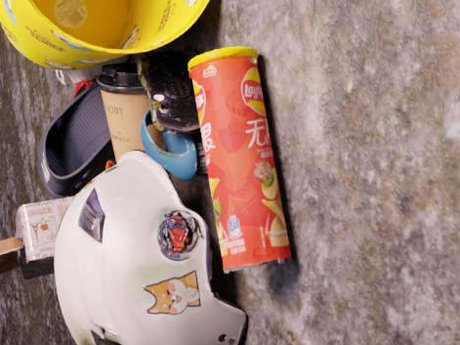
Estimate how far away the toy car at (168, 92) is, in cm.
99.7
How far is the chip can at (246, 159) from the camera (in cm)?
89.4
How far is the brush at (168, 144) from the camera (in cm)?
100.9
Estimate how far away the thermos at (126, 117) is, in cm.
110.9
